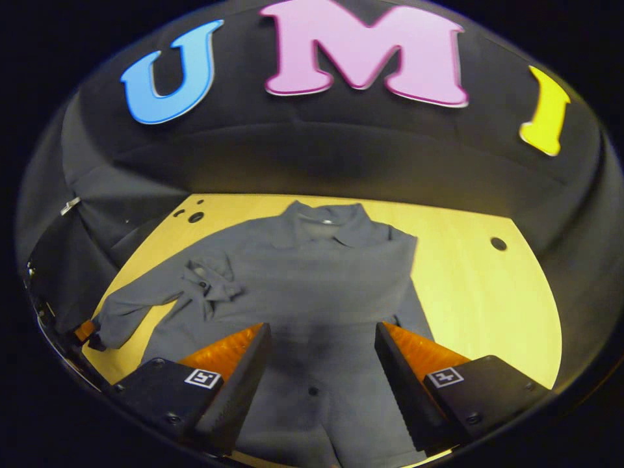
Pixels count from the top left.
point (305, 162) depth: 47.2cm
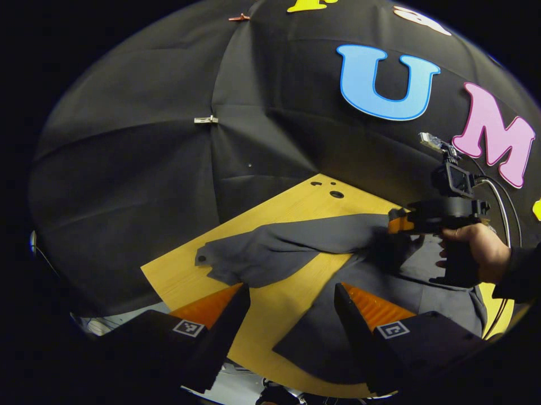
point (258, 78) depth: 59.2cm
